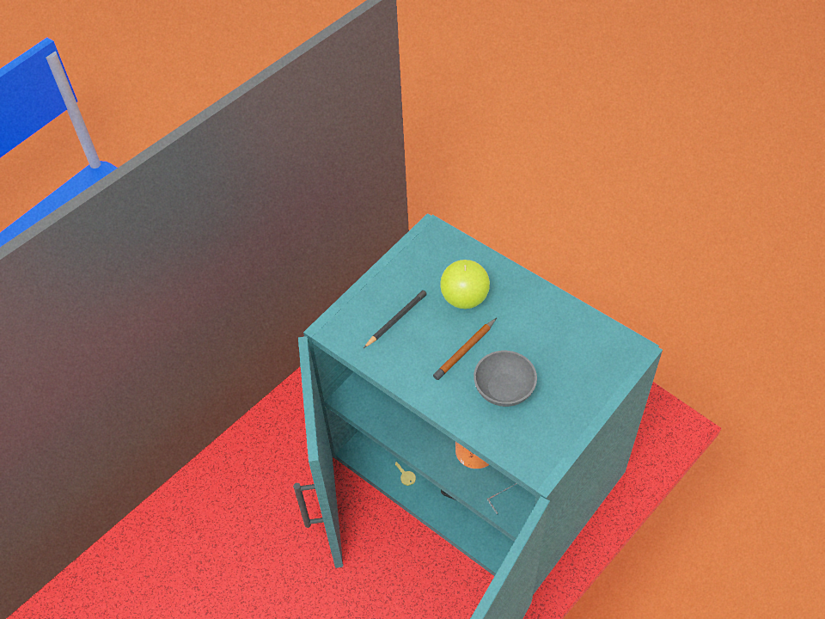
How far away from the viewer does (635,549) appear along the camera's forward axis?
2393 mm

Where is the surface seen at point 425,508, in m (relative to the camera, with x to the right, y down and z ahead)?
(0.023, 0.346, 1.723)

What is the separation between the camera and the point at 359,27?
1.69 m

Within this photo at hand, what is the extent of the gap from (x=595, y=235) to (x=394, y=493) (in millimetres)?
1472

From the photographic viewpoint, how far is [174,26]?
11.942 feet

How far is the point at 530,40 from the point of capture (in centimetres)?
352.5

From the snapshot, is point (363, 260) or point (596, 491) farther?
point (363, 260)

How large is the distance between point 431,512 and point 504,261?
0.47m

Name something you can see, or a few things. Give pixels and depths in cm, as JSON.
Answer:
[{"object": "marker", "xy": [463, 350], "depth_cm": 145.3}, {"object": "key", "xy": [406, 476], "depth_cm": 175.6}]

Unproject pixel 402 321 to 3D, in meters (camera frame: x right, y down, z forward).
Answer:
(-0.015, 0.019, 1.501)

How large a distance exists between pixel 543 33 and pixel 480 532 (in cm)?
233.3

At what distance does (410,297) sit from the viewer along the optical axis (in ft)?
5.01

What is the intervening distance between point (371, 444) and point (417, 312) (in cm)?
38.6

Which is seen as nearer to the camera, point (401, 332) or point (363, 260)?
point (401, 332)

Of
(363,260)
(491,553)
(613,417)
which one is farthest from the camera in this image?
(363,260)

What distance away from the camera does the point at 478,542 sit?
1.68 meters

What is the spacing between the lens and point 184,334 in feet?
5.90

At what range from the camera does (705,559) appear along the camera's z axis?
2.37 metres
